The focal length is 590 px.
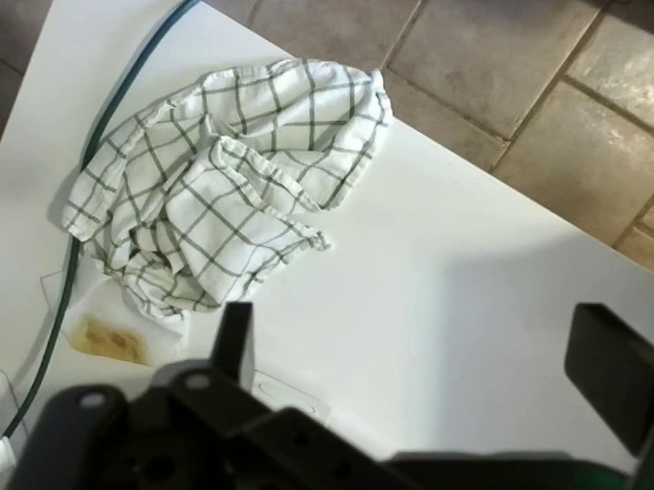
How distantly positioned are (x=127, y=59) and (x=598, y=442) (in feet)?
2.06

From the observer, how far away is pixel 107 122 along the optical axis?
0.61 meters

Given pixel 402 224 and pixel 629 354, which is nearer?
pixel 629 354

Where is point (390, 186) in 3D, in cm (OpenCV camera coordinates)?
(6.2, -5.8, 59.1)

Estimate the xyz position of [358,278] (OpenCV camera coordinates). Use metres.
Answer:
(0.032, 0.035, 0.618)

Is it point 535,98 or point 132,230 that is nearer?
point 132,230

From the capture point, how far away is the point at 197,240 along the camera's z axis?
1.907ft

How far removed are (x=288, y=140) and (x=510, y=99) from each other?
81.8 cm

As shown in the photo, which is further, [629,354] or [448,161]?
[448,161]

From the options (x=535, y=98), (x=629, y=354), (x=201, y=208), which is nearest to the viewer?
(x=629, y=354)

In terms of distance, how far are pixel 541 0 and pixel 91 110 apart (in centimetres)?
95.8

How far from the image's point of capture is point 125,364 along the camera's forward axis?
686 millimetres

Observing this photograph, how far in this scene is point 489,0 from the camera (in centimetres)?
121.9

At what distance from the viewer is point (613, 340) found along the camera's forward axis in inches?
5.52

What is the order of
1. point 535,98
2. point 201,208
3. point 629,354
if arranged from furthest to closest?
1. point 535,98
2. point 201,208
3. point 629,354

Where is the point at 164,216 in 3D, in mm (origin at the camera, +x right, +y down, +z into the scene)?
(-165, -28, 588)

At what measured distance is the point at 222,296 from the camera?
1.963ft

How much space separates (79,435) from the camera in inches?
3.74

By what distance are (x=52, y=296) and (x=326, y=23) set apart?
2.832 ft

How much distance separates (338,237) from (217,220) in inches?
4.94

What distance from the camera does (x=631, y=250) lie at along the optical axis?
4.276 feet

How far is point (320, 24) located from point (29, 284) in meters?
0.86

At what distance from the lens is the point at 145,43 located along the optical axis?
59.1 cm
